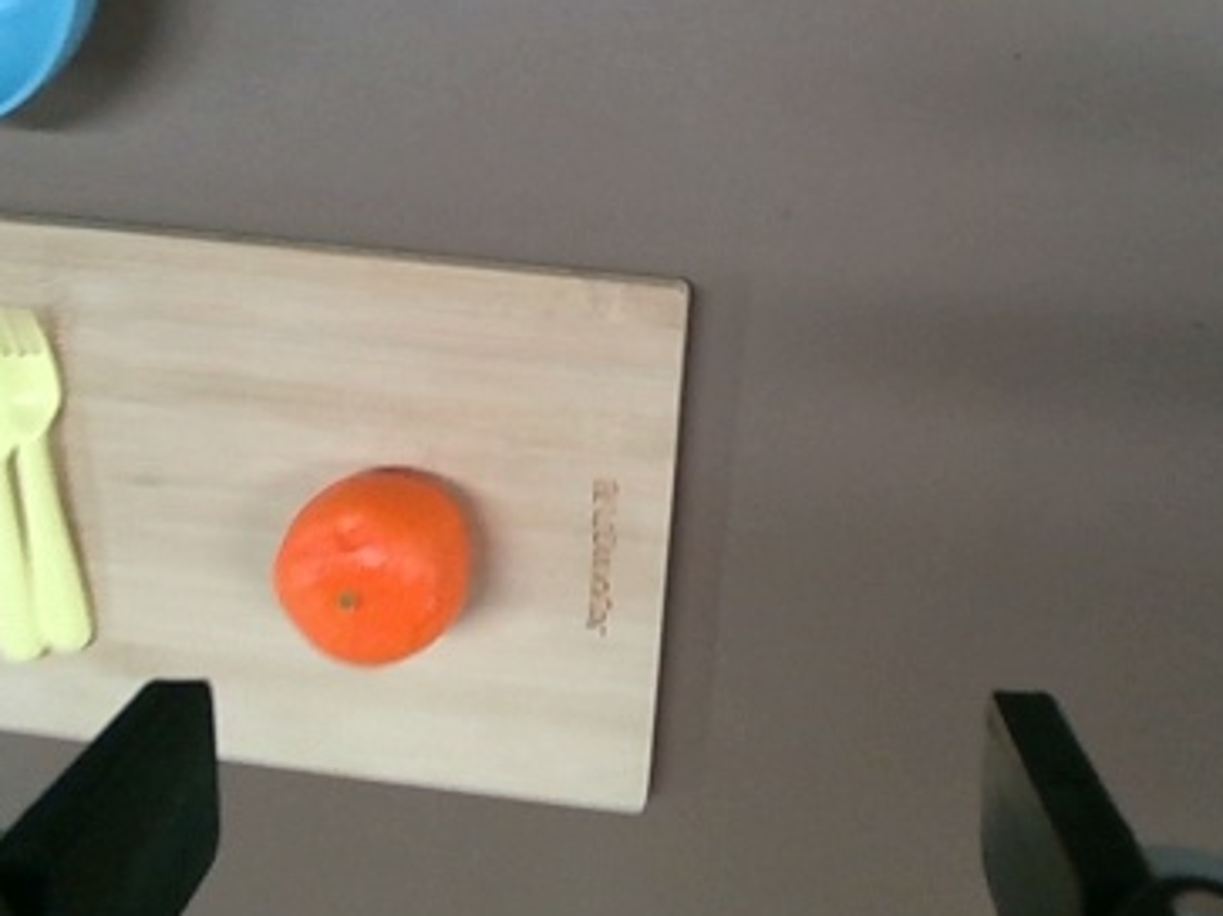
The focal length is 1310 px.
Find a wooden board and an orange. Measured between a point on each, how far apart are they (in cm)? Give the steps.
Wooden board: pixel (237, 372), depth ≈ 53.9 cm
Orange: pixel (372, 574), depth ≈ 49.3 cm
Offset across the image ≈ 9.9 cm
Depth offset = 53.9 - 49.3 = 4.6 cm
Distance = √(offset across the image² + depth offset²) = √(9.9² + 4.6²) = 10.9 cm
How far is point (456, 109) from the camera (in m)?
0.516
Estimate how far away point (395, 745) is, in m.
0.576
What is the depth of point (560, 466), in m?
0.536
